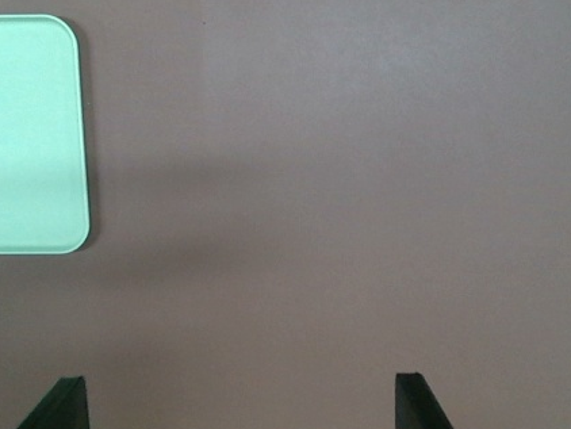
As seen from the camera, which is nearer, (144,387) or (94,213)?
(94,213)

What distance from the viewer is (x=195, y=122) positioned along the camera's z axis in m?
0.58

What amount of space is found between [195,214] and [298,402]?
267mm

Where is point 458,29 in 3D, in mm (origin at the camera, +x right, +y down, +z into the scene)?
(188, -203, 564)

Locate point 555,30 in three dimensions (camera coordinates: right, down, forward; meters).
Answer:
(0.296, -0.202, 0.566)

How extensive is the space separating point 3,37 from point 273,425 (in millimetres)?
553

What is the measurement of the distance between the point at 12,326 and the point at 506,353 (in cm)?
60.0

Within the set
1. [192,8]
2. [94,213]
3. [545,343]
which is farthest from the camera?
[545,343]

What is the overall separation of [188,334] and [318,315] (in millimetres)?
158

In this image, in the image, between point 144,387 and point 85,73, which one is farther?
point 144,387

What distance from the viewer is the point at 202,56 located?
56.7 centimetres

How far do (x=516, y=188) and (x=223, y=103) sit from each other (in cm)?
34.8

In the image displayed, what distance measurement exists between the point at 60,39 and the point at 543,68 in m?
0.53

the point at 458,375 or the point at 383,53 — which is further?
the point at 458,375

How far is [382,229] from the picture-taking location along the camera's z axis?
0.61 meters

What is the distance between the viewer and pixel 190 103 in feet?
1.90

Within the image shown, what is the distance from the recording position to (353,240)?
614mm

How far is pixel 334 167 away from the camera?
59.5 cm

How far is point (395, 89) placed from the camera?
0.58m

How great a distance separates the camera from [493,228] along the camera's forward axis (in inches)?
24.14

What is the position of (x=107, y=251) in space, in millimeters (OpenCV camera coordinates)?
(-209, 43, 612)

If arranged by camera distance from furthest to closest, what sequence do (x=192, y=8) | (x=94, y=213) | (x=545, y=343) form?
1. (x=545, y=343)
2. (x=94, y=213)
3. (x=192, y=8)

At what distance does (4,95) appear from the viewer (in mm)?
567
